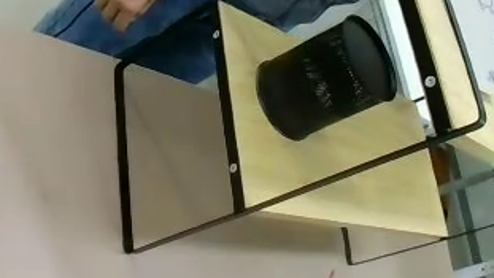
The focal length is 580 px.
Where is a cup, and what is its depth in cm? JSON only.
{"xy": [324, 77], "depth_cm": 47.4}
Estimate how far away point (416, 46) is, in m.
0.370
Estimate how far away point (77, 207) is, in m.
0.522
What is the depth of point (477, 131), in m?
0.376
